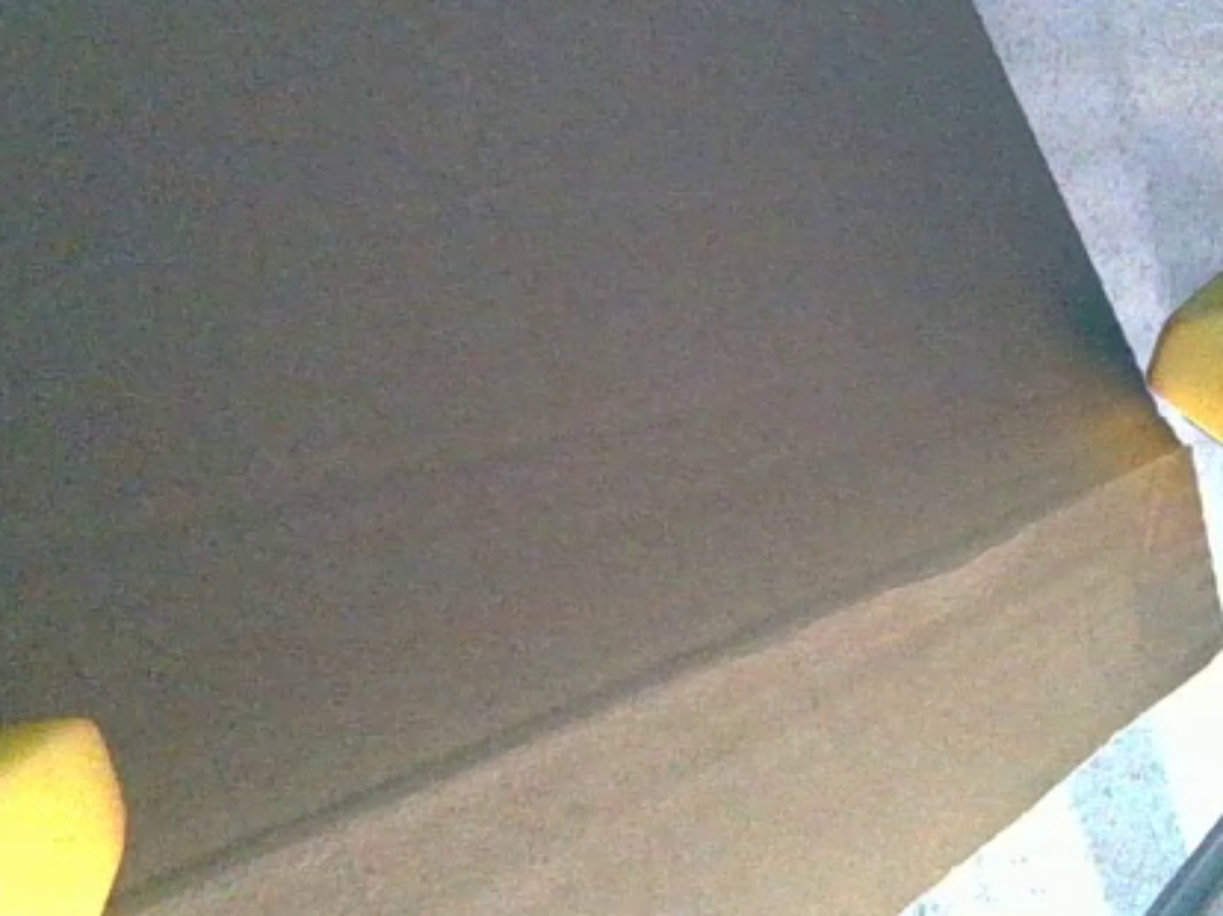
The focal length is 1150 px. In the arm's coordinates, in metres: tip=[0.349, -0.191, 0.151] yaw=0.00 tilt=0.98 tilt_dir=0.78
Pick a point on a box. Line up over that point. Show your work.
Box: pixel (403, 252)
Where the gripper would land: (405, 730)
Gap right in the picture ~ 0.007 m
Gap up in the picture ~ 0.056 m
Picture right, in the arm's axes = (cos(yaw), sin(yaw)) = (cos(0.00), sin(0.00)) = (1.000, 0.000)
Picture up, in the arm's axes = (-sin(yaw), cos(yaw)) = (0.000, 1.000)
Move = gap right * picture right + gap up * picture up = 0.007 * (1.000, 0.000) + 0.056 * (0.000, 1.000) = (0.007, 0.056) m
Target = tip + move = (0.349, -0.191) + (0.007, 0.056) = (0.356, -0.135) m
Distance to move = sqrt(0.007**2 + 0.056**2) = 0.056 m
Lined up before moving (within 0.02 m)? 0.056 >= 0.02, so no
